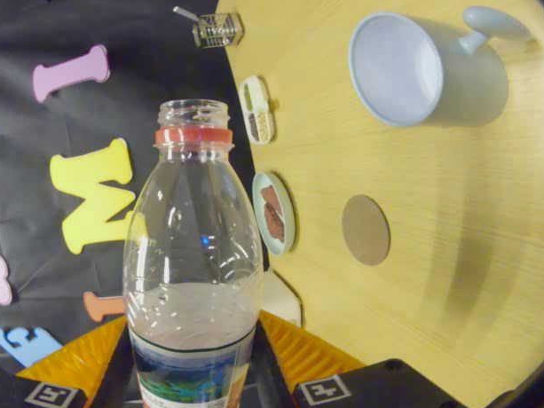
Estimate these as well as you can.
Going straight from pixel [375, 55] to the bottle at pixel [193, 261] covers 167 mm.
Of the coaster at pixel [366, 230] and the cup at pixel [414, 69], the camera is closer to the cup.
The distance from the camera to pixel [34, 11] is 584 mm.
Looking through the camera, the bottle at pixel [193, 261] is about 88 mm away.
